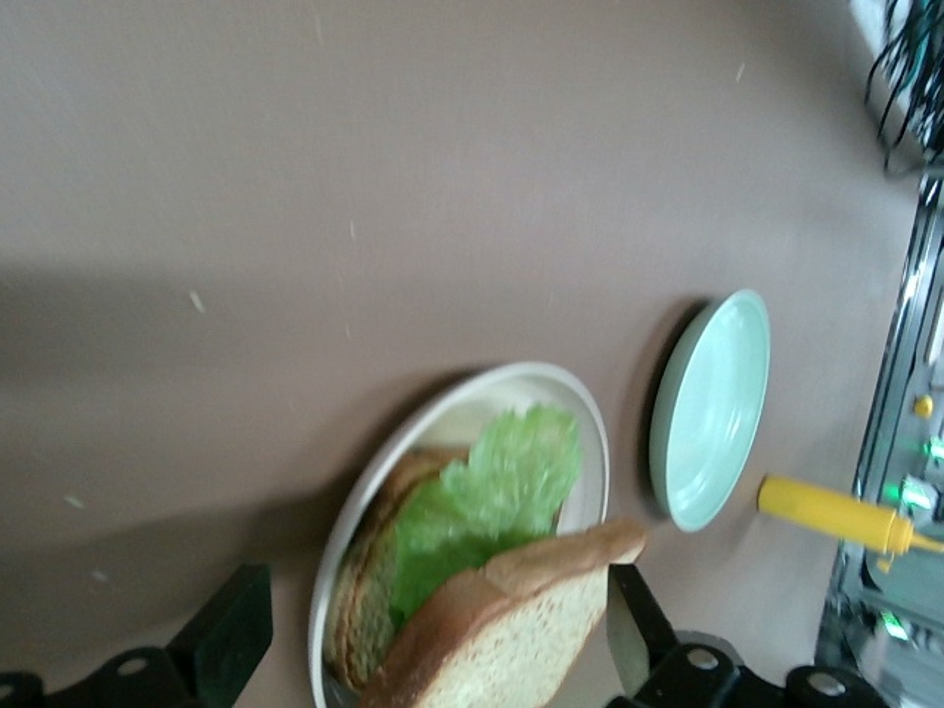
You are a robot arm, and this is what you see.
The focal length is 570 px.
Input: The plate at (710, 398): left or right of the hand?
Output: right
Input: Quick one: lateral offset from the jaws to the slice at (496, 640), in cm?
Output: 1.7 cm to the right
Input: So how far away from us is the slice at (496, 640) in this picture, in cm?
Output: 20.2 cm
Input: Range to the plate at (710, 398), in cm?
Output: 50.5 cm
